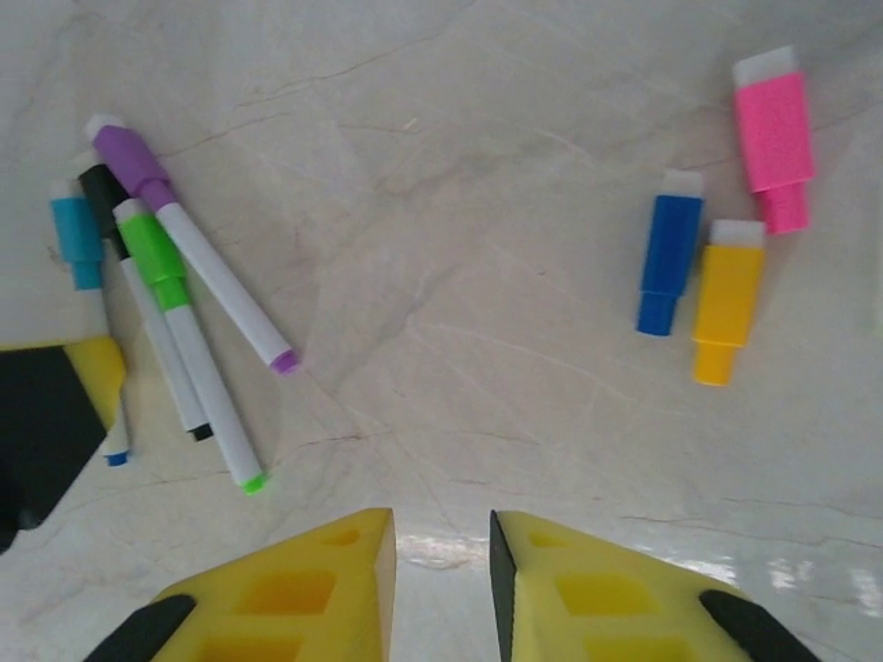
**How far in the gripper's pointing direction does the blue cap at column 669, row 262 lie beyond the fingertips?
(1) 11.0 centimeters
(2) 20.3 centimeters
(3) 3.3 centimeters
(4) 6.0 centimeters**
4

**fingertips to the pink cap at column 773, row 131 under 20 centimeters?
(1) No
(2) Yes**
2

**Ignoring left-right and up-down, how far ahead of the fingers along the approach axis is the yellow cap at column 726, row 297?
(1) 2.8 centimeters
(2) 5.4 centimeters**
2

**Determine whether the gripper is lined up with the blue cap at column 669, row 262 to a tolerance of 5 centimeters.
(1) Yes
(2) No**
2

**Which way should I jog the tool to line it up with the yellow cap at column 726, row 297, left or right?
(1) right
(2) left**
1

